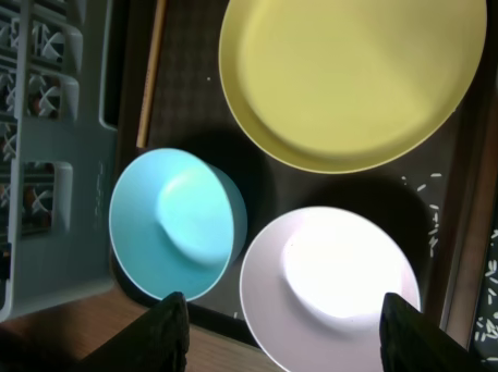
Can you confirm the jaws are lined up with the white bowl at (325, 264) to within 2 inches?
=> No
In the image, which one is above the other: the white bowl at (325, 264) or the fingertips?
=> The white bowl at (325, 264) appears above the fingertips in the image.
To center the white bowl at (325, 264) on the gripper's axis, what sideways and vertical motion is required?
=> It's 1 inch to the right and 4 inches down.
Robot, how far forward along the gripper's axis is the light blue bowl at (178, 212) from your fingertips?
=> Estimated 8 inches.
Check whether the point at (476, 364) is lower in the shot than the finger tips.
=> Yes.
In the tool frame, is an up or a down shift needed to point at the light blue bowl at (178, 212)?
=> You'd move down.
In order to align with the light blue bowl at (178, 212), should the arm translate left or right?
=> It's left for the light blue bowl at (178, 212).
